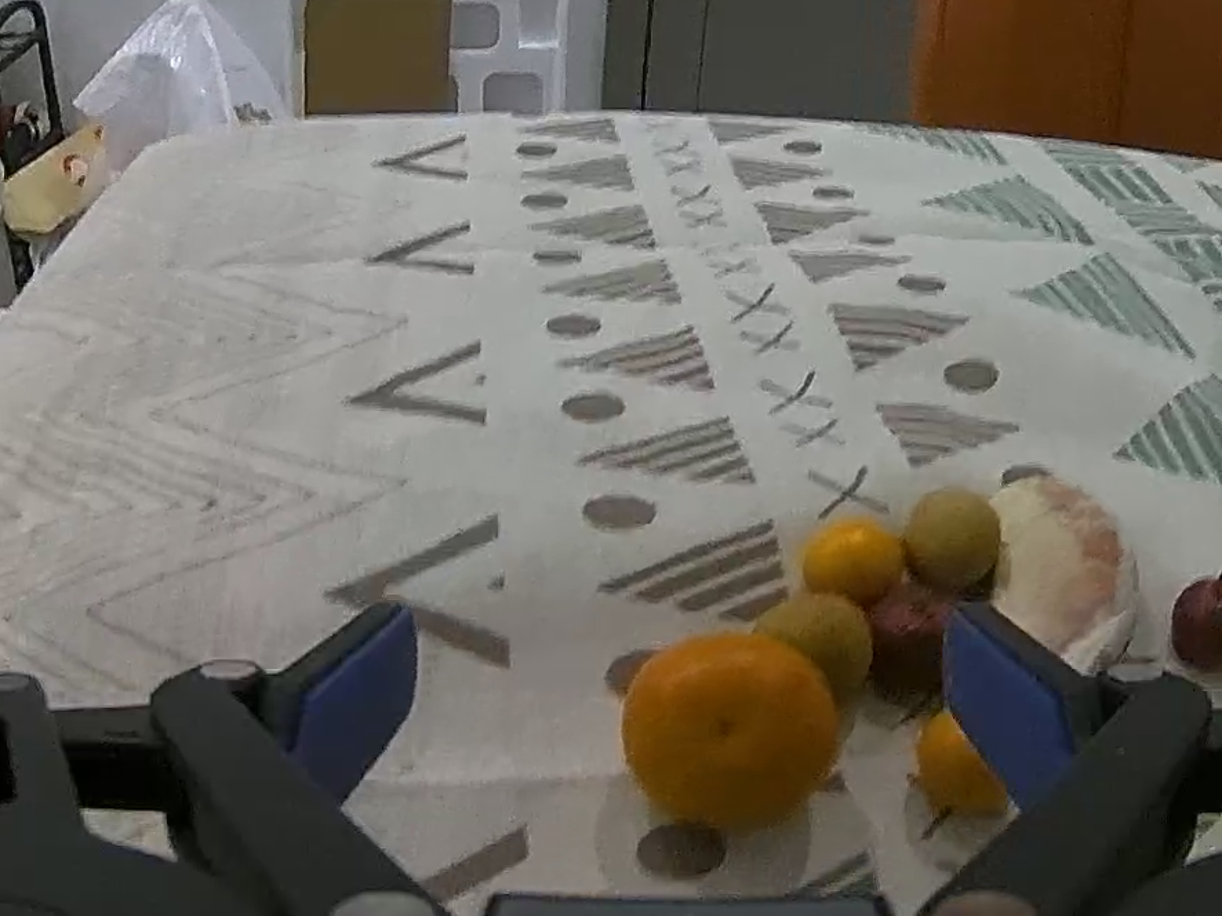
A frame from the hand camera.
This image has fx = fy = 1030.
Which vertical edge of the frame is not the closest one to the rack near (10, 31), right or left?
right
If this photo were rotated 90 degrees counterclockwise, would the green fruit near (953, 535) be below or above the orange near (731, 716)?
above
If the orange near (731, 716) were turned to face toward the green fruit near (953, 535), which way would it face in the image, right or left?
right
